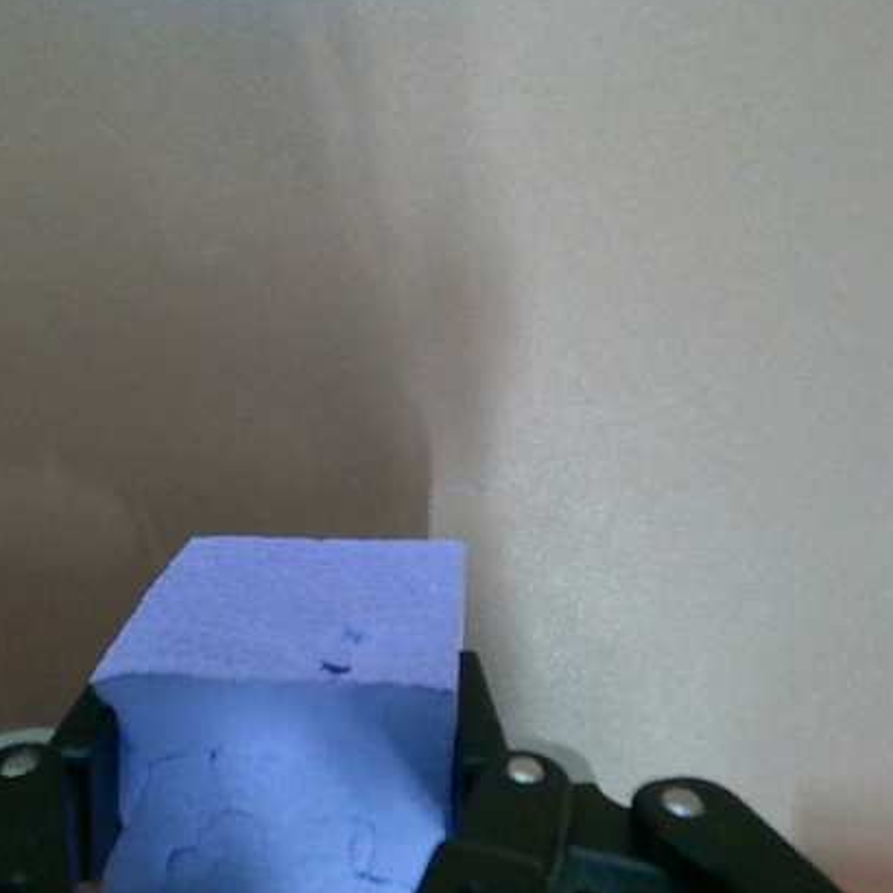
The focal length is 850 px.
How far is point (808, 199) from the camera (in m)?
0.18
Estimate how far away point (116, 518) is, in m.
0.21
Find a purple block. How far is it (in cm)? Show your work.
Pixel: (280, 680)
Edge pixels: (121, 725), (455, 725)
Apparent size = 455 - 121 = 334 px
Actual size ~ 5.1 cm
Distance = focal length * actual size / apparent size = 850 * 5.1 / 334 = 13.0 cm
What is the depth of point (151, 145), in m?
0.19
